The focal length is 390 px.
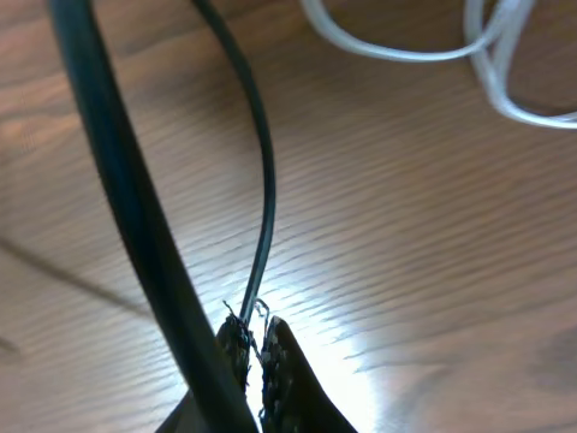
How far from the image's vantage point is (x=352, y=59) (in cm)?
17.9

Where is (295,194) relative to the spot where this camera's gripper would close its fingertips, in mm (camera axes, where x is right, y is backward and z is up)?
(13, -94, 45)

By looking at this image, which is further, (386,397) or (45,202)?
(386,397)

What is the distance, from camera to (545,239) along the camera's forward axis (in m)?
0.202

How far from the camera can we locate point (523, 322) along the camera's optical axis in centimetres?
20.9

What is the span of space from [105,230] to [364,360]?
147mm

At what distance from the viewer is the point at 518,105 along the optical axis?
189mm

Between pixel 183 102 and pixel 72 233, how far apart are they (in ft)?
0.278

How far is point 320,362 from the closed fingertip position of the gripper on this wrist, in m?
0.120

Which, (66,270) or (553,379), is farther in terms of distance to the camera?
(553,379)

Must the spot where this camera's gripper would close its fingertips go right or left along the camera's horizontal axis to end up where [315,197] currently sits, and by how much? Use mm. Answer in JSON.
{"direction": "right", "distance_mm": 23}

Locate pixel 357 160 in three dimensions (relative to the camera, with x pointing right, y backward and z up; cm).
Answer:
(3.2, -18.8, 2.6)

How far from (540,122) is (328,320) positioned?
13.6cm

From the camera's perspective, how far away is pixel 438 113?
0.187 metres

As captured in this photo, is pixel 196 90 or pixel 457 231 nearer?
pixel 196 90

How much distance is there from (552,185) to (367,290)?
0.100 metres

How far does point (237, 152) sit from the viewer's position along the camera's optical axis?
183mm

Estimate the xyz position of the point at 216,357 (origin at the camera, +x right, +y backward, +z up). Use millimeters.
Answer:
(-12, -63, -23)

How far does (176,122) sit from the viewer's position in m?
0.178

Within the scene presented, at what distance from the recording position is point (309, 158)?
18.6cm

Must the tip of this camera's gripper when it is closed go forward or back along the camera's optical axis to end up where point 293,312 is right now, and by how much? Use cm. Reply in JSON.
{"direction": "forward", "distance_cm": 10.4}

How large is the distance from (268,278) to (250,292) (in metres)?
0.012

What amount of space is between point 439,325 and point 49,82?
223 mm

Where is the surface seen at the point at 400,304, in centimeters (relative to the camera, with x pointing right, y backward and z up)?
(5.6, -20.2, -4.4)

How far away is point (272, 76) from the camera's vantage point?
17.8 centimetres
